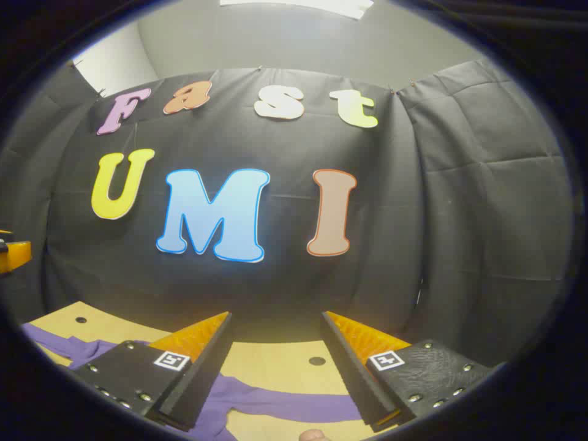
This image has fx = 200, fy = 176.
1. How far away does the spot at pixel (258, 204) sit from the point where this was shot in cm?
59.4 centimeters
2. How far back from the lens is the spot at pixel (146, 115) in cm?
56.7 centimeters
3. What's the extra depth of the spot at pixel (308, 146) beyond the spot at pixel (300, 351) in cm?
13.6 centimeters
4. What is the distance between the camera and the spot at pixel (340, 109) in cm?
70.8 centimeters
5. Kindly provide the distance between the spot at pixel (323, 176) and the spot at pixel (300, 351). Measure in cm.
67.0 centimeters
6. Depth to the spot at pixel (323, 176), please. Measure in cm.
63.5 centimeters
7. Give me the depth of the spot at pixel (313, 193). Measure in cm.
63.7 centimeters
